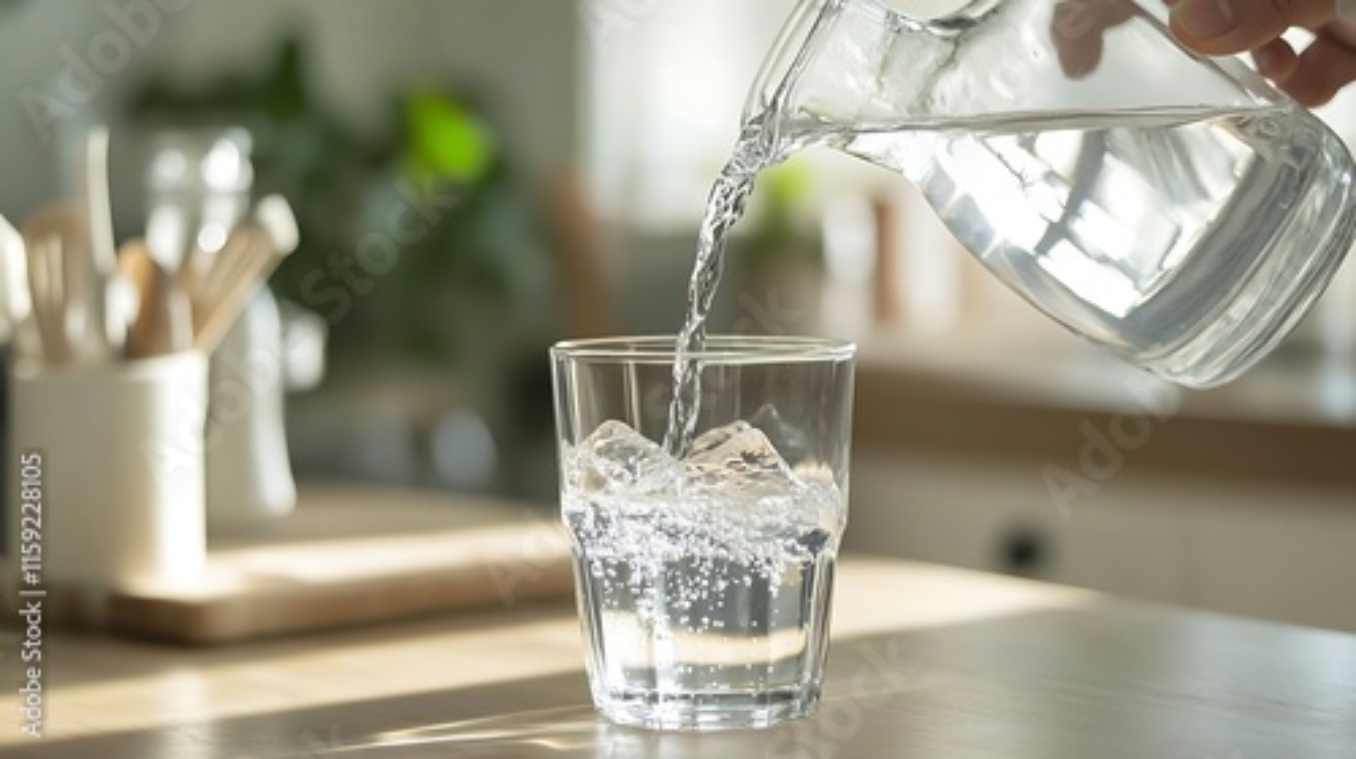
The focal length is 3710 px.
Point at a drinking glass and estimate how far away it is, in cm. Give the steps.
Pixel: (703, 524)
Opposite edges: (703, 727), (706, 340)
Apparent size = sqrt((706 - 703)^2 + (727 - 340)^2) = 387 px
Actual size: about 11.3 cm
Distance from the camera = focal length * actual size / apparent size = 3710 * 11.3 / 387 = 108.3 cm
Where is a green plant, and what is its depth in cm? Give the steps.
Pixel: (378, 204)
Opposite edges: (150, 79), (535, 302)
Apparent size = sqrt((535 - 150)^2 + (302 - 79)^2) = 445 px
Actual size: about 30.7 cm
Distance from the camera = focal length * actual size / apparent size = 3710 * 30.7 / 445 = 255.9 cm
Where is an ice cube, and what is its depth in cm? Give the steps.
Pixel: (739, 462)
Opposite edges: (690, 451), (798, 478)
Apparent size = sqrt((798 - 690)^2 + (478 - 451)^2) = 111 px
Actual size: about 3.2 cm
Distance from the camera = focal length * actual size / apparent size = 3710 * 3.2 / 111 = 107.0 cm
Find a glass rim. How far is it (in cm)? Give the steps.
Pixel: (709, 351)
Opposite edges: (551, 348), (855, 348)
Apparent size = 855 - 551 = 304 px
Actual size: about 9.1 cm
Distance from the camera = focal length * actual size / apparent size = 3710 * 9.1 / 304 = 111.1 cm
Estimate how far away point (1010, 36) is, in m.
1.147
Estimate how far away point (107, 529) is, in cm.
129.2
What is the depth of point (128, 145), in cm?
262.7
